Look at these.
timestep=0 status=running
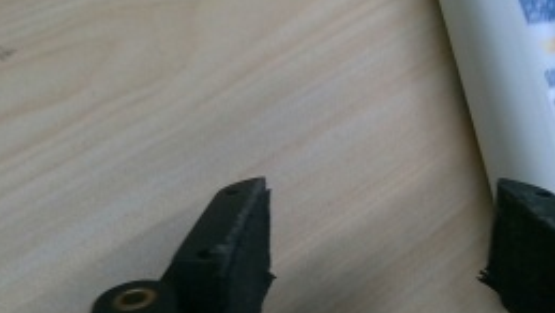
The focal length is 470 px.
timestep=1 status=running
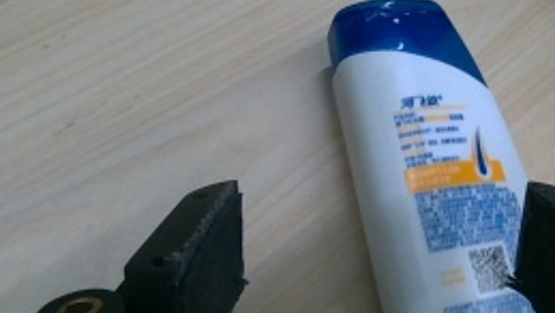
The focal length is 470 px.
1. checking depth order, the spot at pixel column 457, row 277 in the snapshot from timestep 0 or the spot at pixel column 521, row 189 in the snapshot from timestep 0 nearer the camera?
spot at pixel column 521, row 189 in the snapshot from timestep 0
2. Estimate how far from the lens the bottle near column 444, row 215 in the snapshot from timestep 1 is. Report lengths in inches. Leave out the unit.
5.1
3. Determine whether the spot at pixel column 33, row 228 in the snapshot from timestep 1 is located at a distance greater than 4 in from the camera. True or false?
True
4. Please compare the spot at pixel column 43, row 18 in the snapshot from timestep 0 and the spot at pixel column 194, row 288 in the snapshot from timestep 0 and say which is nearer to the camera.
spot at pixel column 194, row 288 in the snapshot from timestep 0
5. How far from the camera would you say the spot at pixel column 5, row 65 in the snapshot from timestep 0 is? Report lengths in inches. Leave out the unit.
6.1
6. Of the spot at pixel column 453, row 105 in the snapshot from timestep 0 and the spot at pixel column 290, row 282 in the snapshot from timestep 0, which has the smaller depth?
spot at pixel column 290, row 282 in the snapshot from timestep 0
